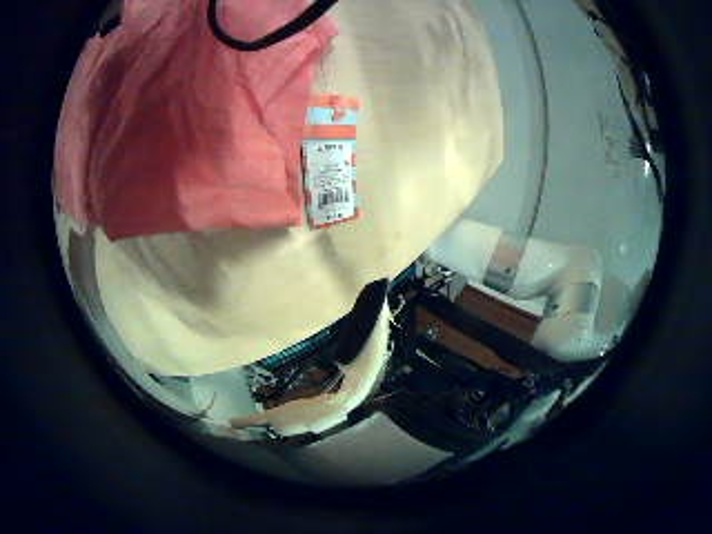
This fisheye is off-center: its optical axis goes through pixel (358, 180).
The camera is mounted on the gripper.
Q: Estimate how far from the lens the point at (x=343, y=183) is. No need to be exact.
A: approx. 126 mm
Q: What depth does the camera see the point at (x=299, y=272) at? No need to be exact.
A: approx. 116 mm
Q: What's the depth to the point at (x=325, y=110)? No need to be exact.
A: approx. 109 mm
